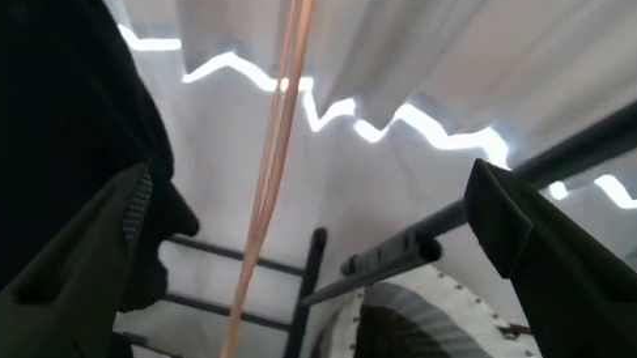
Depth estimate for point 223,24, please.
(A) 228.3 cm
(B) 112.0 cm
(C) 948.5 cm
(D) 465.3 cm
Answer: (B)
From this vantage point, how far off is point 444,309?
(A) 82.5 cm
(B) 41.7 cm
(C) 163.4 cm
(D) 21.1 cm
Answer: (A)
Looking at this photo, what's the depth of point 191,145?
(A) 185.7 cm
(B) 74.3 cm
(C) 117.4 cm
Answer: (C)
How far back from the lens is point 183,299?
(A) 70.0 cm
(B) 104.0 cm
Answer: (B)
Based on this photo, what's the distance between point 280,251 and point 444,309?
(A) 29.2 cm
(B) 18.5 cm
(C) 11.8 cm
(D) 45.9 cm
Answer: (D)
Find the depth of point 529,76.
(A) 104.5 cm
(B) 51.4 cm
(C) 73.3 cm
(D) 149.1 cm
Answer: (A)
